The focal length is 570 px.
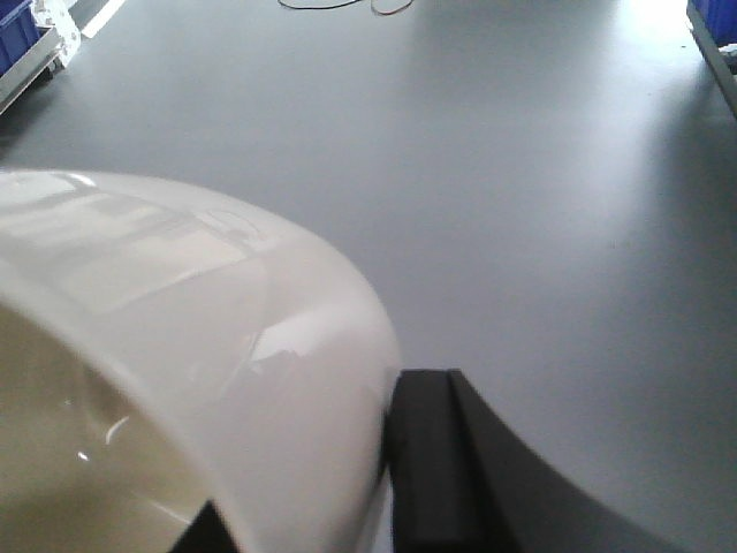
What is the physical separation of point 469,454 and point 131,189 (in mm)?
76

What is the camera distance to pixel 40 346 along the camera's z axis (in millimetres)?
142

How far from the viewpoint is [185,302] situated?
3.21 inches

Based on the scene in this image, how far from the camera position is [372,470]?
0.096 meters

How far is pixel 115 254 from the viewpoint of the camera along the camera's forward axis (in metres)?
0.085

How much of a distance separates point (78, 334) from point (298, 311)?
0.111 feet

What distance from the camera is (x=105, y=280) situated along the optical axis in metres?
0.079

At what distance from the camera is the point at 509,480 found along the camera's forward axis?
81 millimetres

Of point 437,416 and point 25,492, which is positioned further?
point 25,492

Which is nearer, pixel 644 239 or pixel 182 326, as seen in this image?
pixel 182 326

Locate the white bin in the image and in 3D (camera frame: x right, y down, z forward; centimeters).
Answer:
(174, 345), at (-2.6, 1.1, 7.5)

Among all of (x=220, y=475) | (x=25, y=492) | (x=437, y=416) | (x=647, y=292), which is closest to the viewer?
(x=220, y=475)

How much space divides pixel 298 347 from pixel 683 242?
1.569 m

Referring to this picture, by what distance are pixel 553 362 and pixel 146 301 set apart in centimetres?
124.5

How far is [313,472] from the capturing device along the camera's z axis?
0.273 feet

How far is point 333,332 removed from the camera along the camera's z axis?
9.8 centimetres

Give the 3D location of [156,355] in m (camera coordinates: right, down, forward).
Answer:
(-0.027, 0.012, 0.072)

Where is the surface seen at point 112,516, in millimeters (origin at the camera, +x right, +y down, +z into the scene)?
(-64, 65, 144)
